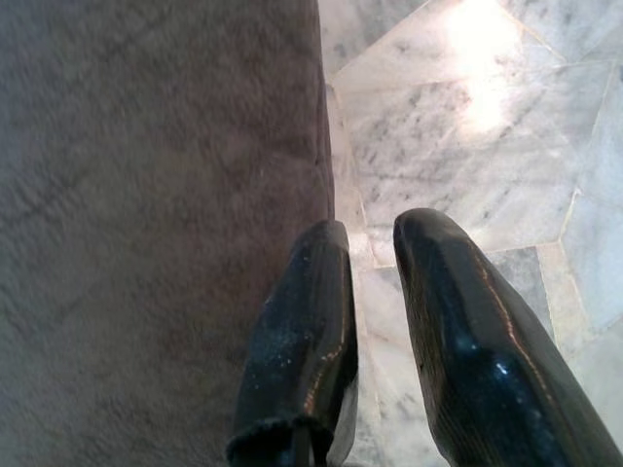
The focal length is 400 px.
The camera sees the point at x=533, y=168 at a depth of 696 millimetres.
The estimated depth of the point at x=460, y=195 from the camera is 684 millimetres.
The estimated depth of the point at x=602, y=293 from the camera is 686 millimetres.
In this image, the depth of the point at x=531, y=26 is roughly 622 millimetres.
